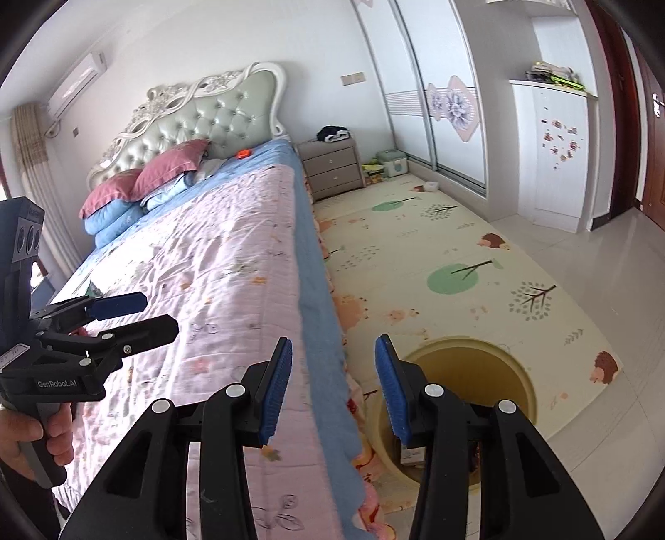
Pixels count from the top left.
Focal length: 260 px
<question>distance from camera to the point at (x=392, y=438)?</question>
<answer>0.494 meters from the camera.</answer>
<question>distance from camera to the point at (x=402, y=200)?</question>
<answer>1.530 meters from the camera.</answer>
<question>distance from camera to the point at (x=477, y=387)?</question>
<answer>0.445 meters from the camera.</answer>
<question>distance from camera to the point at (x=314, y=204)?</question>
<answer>1.846 meters from the camera.</answer>
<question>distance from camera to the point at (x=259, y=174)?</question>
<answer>0.785 meters from the camera.</answer>
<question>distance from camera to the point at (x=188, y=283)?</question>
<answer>0.331 meters from the camera.</answer>
